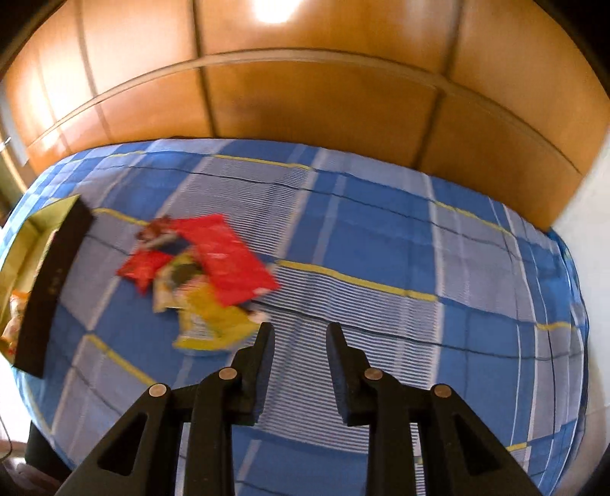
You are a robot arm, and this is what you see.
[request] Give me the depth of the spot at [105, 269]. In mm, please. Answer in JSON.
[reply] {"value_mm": 215}
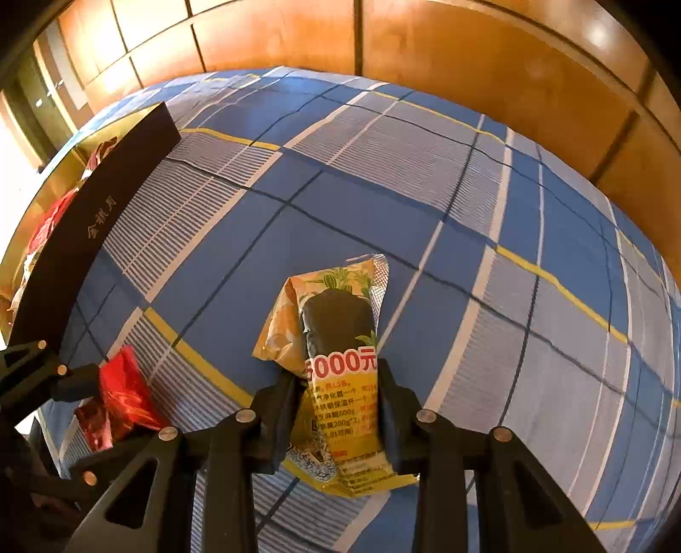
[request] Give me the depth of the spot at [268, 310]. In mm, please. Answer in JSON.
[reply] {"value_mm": 133}
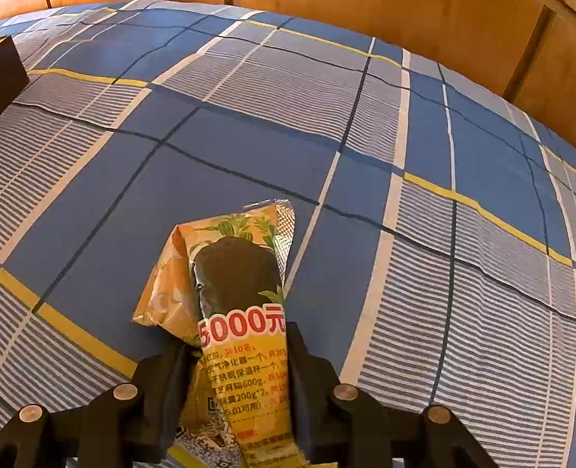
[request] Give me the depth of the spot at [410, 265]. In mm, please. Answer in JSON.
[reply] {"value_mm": 149}
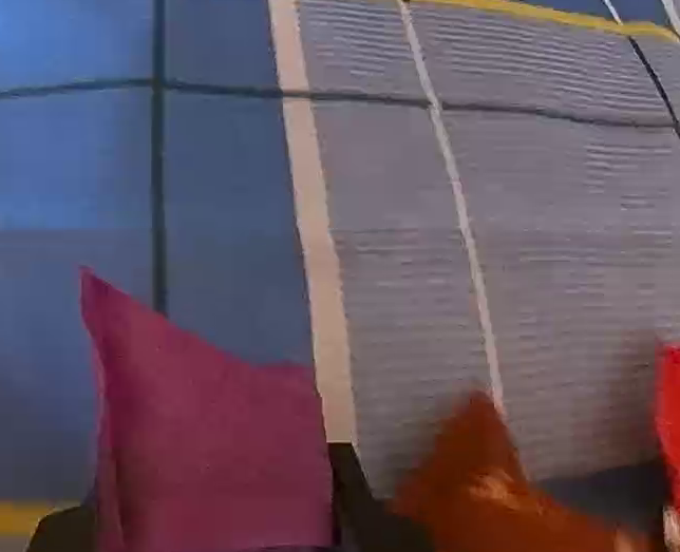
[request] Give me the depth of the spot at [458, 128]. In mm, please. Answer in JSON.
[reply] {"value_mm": 178}
